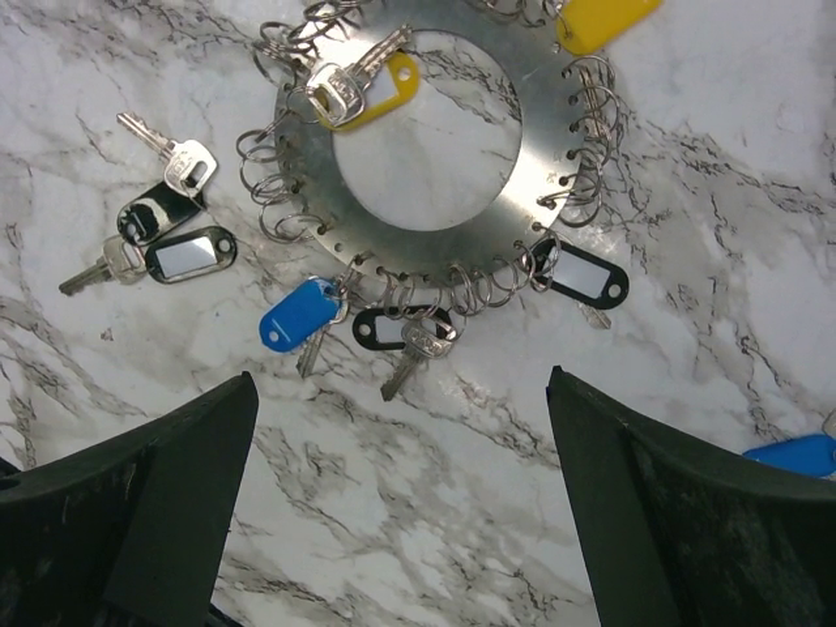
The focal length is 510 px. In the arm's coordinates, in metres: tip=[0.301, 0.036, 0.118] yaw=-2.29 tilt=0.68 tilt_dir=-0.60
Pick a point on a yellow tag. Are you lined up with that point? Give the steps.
Yellow tag: at (591, 25)
Spot straight below the gripper: (428, 316)
Offset right in the image ≈ 0.069 m
Offset up in the image ≈ 0.125 m
Image right, in the arm's axes = (cos(yaw), sin(yaw)) = (cos(-2.29), sin(-2.29)) = (-0.659, -0.752)
Image up, in the arm's axes = (-sin(yaw), cos(yaw)) = (0.752, -0.659)
Move = offset right × image right + offset up × image up = 0.069 × (-0.659, -0.752) + 0.125 × (0.752, -0.659) = (0.049, -0.134) m
Target = tip + move = (0.301, 0.036) + (0.049, -0.134) = (0.350, -0.098) m
Length of the move = √(0.049² + (-0.134)²) = 0.143 m
Lined up (within 0.02 m)? 0.143 ≥ 0.02, so no
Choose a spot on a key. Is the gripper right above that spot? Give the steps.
Key: at (190, 163)
Spot straight below the gripper: (428, 316)
Offset right in the image ≈ -0.114 m
Offset up in the image ≈ 0.073 m
Image right, in the arm's axes = (cos(yaw), sin(yaw)) = (cos(-2.29), sin(-2.29)) = (-0.659, -0.752)
Image up, in the arm's axes = (-sin(yaw), cos(yaw)) = (0.752, -0.659)
Move = offset right × image right + offset up × image up = -0.114 × (-0.659, -0.752) + 0.073 × (0.752, -0.659) = (0.130, 0.038) m
Target = tip + move = (0.301, 0.036) + (0.130, 0.038) = (0.431, 0.074) m
Length of the move = √(0.130² + 0.038²) = 0.135 m
Lined up (within 0.02 m)? 0.135 ≥ 0.02, so no
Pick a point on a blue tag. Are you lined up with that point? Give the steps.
Blue tag: at (311, 306)
Spot straight below the gripper: (428, 316)
Offset right in the image ≈ -0.058 m
Offset up in the image ≈ 0.004 m
Image right, in the arm's axes = (cos(yaw), sin(yaw)) = (cos(-2.29), sin(-2.29)) = (-0.659, -0.752)
Image up, in the arm's axes = (-sin(yaw), cos(yaw)) = (0.752, -0.659)
Move = offset right × image right + offset up × image up = -0.058 × (-0.659, -0.752) + 0.004 × (0.752, -0.659) = (0.041, 0.041) m
Target = tip + move = (0.301, 0.036) + (0.041, 0.041) = (0.342, 0.077) m
Length of the move = √(0.041² + 0.041²) = 0.058 m
Lined up (within 0.02 m)? 0.058 ≥ 0.02, so no
